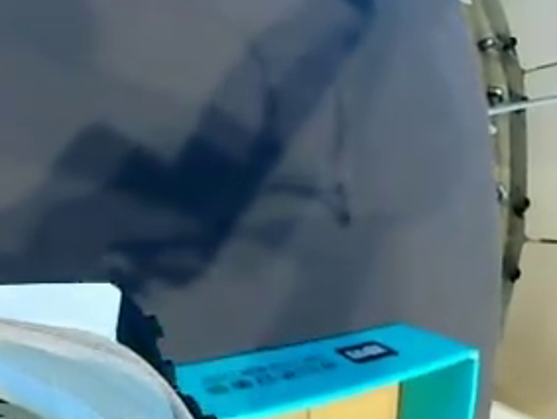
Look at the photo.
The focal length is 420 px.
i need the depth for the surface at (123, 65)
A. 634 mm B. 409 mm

B

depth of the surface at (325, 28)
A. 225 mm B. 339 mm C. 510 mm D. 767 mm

C

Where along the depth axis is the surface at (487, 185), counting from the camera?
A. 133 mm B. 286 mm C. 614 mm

C

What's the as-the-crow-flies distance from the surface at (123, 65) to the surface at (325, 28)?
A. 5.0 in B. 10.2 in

B

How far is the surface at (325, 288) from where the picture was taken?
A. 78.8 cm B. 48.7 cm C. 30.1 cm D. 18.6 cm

B

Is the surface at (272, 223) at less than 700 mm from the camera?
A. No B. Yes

B

